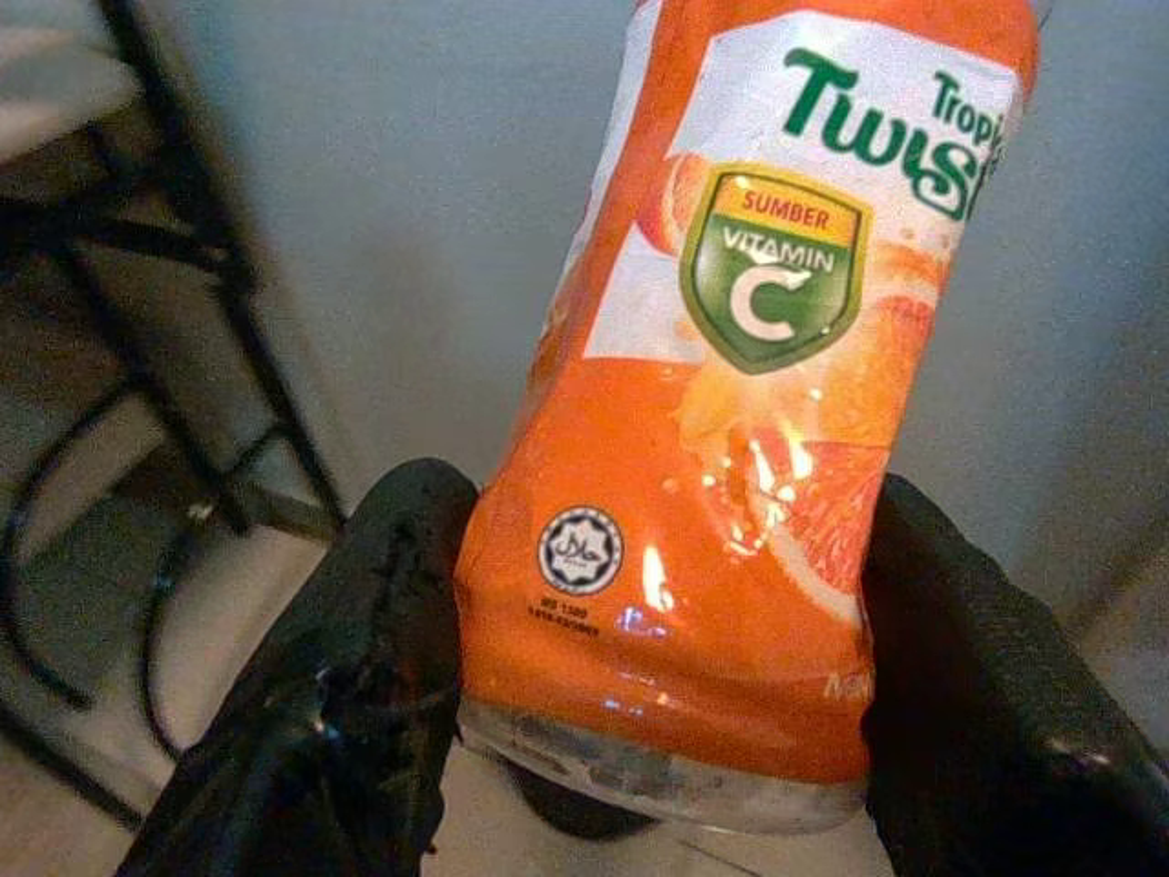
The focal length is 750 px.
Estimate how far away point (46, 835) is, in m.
0.82
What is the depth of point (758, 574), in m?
0.07
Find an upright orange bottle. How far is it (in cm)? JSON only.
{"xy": [729, 419], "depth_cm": 7.3}
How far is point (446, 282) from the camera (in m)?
0.61
